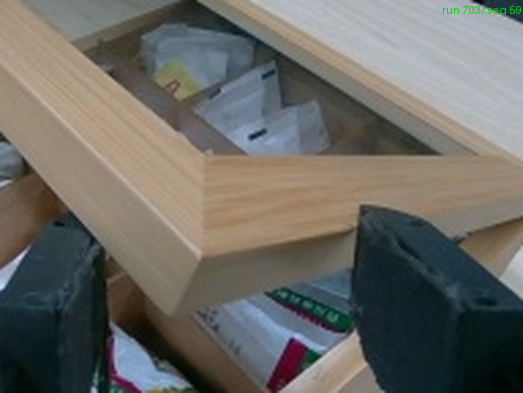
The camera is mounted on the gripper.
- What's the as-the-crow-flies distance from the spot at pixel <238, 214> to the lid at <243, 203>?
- 0.004 m
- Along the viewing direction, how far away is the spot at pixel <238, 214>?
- 0.090 m
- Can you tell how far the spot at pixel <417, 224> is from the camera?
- 0.094 m
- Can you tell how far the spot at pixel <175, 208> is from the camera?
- 0.083 m
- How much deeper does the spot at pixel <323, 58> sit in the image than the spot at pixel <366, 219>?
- 0.219 m
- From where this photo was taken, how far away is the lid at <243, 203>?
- 0.094 m
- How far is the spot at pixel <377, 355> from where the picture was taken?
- 0.090 m
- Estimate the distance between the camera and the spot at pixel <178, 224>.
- 0.080 m
